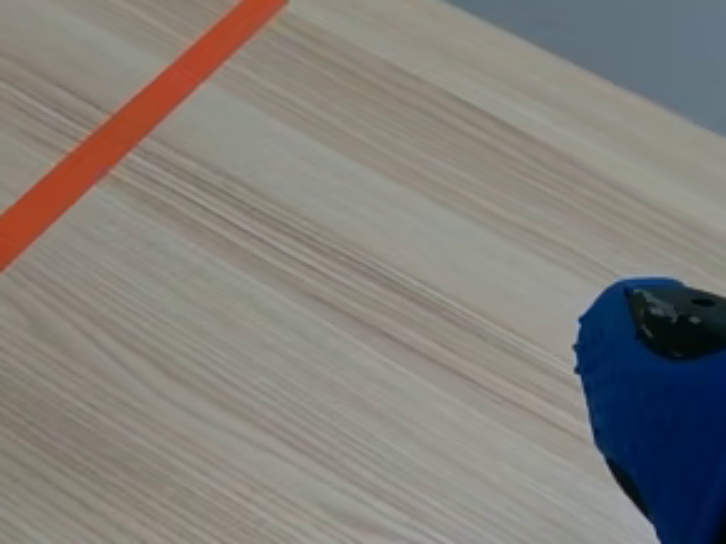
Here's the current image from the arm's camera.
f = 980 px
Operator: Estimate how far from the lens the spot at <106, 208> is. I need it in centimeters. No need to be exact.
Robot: The spot at <106, 208> has a depth from the camera of 42cm.
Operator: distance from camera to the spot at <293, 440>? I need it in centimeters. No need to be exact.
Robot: Relative to the camera, the spot at <293, 440> sits at a depth of 37cm.
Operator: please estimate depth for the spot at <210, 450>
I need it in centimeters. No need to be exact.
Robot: The spot at <210, 450> has a depth from the camera of 36cm.
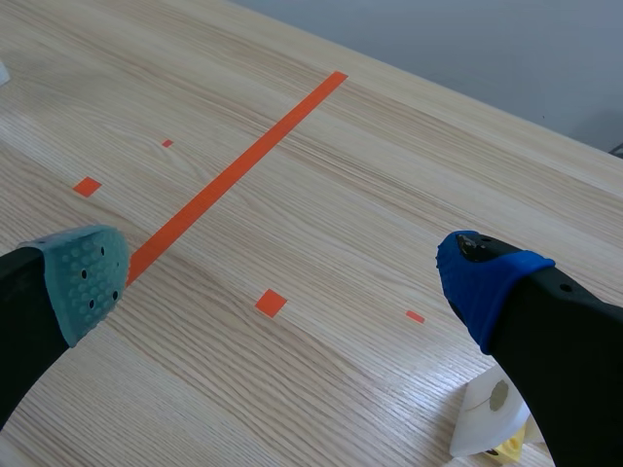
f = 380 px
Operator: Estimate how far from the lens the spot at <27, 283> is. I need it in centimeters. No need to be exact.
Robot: The spot at <27, 283> has a depth from the camera of 8cm.
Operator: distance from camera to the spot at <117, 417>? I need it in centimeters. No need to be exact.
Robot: Relative to the camera, the spot at <117, 417> sits at a depth of 25cm.
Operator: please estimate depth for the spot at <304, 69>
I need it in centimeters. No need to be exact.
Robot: The spot at <304, 69> has a depth from the camera of 50cm.
